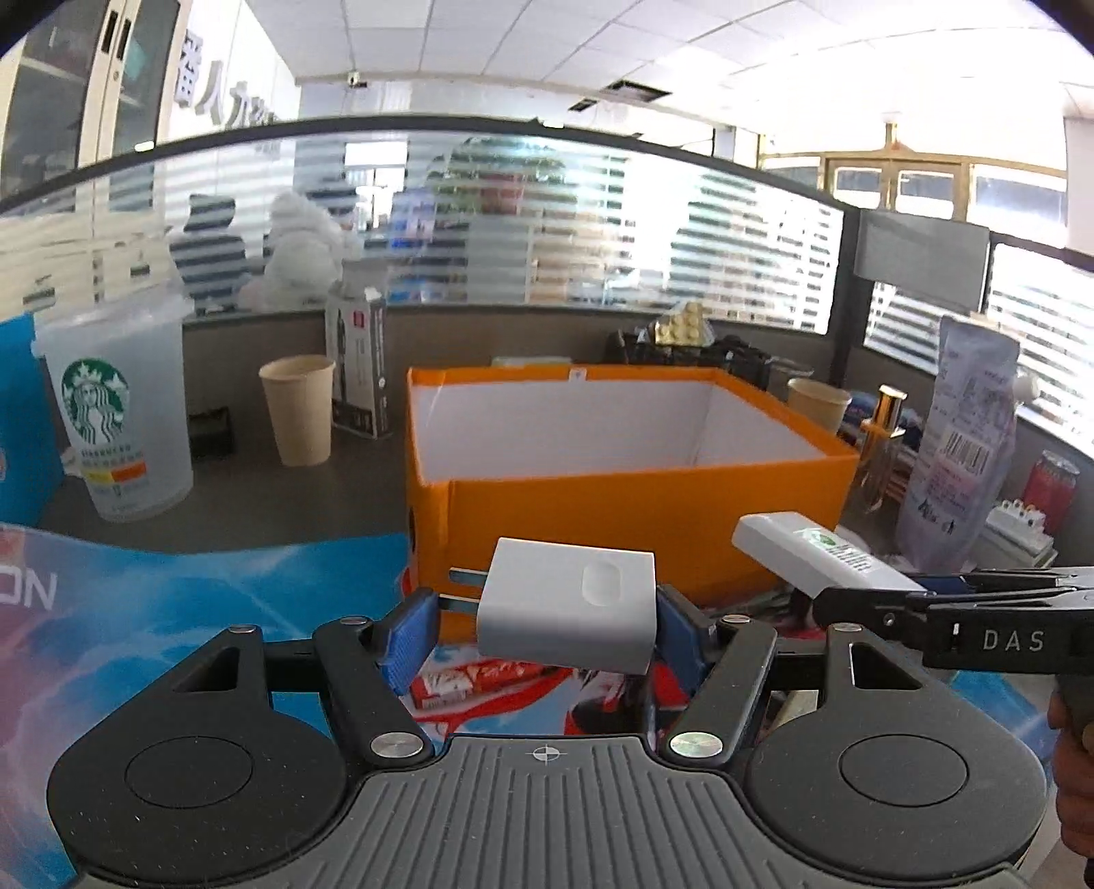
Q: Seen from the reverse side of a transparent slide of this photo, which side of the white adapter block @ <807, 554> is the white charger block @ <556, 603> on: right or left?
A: right
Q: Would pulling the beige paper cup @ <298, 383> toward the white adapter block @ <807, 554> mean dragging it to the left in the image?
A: no
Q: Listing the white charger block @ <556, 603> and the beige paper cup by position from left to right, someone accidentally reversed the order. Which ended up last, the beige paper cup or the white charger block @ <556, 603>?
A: the beige paper cup
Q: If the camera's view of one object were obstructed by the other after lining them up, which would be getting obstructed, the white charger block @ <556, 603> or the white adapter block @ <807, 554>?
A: the white adapter block
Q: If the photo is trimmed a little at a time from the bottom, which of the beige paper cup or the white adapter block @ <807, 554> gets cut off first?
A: the white adapter block
